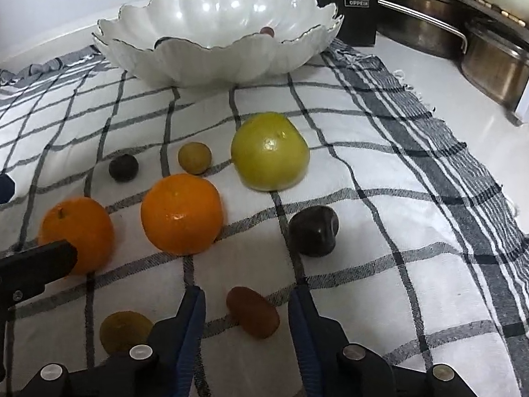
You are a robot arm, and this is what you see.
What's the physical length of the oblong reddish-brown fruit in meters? Around 0.029 metres.
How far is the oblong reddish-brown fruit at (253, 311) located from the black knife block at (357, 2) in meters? Around 0.412 metres.
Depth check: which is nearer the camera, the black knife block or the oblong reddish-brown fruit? The oblong reddish-brown fruit.
